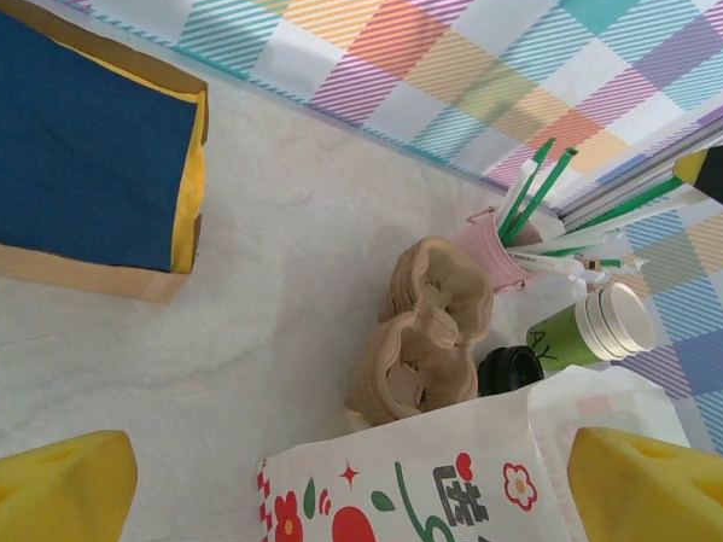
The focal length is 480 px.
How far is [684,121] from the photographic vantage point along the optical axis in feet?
2.542

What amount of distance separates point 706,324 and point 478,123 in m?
0.486

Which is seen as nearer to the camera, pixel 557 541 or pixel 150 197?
pixel 557 541

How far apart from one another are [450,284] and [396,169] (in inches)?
8.40

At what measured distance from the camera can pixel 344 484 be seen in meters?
0.276

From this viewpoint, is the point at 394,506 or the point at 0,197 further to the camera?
the point at 0,197

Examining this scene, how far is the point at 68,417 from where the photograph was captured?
311mm

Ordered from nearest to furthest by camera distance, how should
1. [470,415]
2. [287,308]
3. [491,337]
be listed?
[470,415], [287,308], [491,337]

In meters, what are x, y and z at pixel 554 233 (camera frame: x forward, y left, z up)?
(0.886, -0.357, 0.069)

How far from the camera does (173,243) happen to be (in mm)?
372

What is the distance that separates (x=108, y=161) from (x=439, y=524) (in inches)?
13.85

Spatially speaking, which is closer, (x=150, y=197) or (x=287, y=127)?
(x=150, y=197)

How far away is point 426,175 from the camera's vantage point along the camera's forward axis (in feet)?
2.318

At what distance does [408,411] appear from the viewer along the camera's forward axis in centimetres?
38.5

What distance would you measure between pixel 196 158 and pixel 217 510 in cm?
29.3

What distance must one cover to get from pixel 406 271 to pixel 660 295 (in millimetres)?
591

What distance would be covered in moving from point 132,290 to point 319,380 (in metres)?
0.184

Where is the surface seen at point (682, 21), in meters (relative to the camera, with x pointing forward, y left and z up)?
(0.597, -0.397, 0.309)

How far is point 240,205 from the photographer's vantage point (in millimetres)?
476

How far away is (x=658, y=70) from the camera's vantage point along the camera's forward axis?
666mm

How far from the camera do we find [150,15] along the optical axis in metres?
0.494

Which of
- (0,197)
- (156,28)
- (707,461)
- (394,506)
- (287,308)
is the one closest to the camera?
(707,461)

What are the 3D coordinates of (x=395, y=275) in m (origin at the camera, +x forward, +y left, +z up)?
(0.481, -0.034, -0.005)
